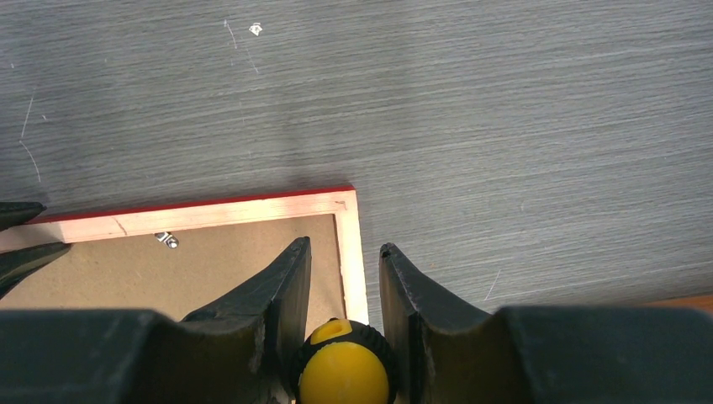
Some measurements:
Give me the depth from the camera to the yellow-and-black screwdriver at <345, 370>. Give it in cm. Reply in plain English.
From where the picture was taken, the yellow-and-black screwdriver at <345, 370> is about 8.5cm away.
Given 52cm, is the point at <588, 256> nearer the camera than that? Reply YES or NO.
YES
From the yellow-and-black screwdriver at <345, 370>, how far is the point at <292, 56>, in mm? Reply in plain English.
Going straight from the yellow-and-black screwdriver at <345, 370> to the point at <292, 56> covers 216mm.
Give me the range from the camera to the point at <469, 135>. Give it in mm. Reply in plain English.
From where the picture was taken, the point at <469, 135> is about 267mm away.
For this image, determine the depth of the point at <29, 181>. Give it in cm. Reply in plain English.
The camera sees the point at <29, 181> at a depth of 24.8cm.
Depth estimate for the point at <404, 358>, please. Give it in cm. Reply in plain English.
The range from the camera to the point at <404, 358> is 8.7cm.
